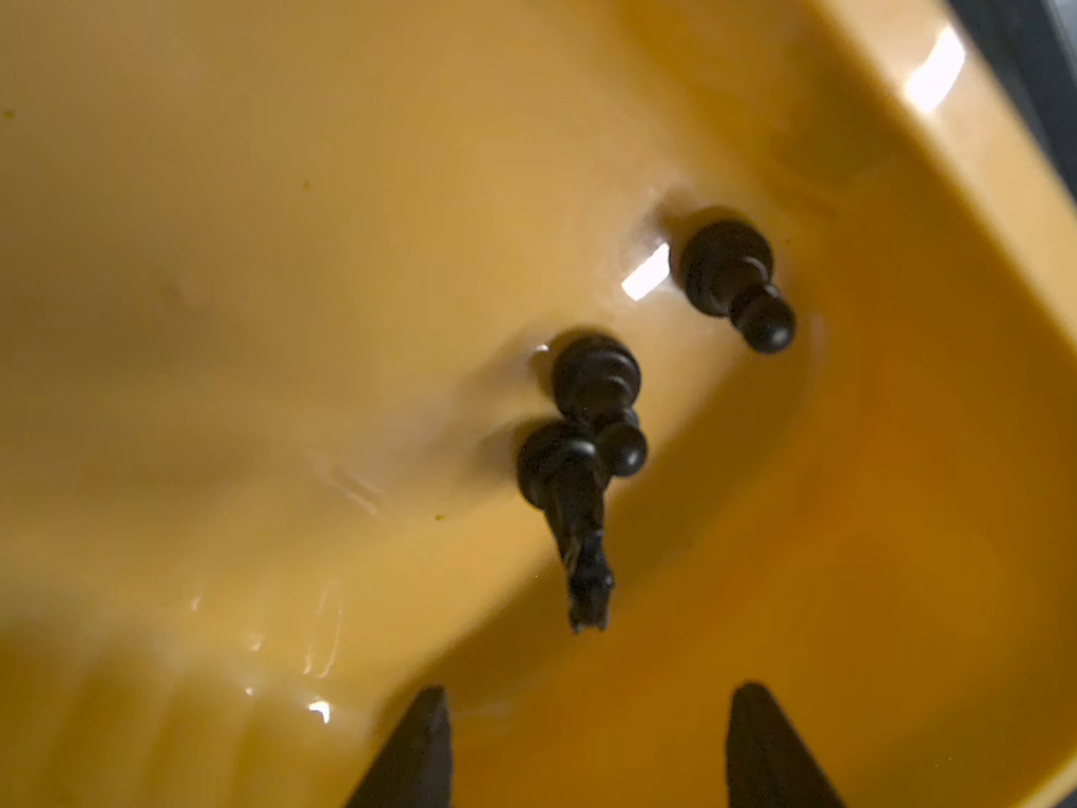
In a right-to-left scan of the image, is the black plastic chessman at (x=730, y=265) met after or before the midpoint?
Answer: Before
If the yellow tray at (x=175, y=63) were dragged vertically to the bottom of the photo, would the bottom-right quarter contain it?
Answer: No
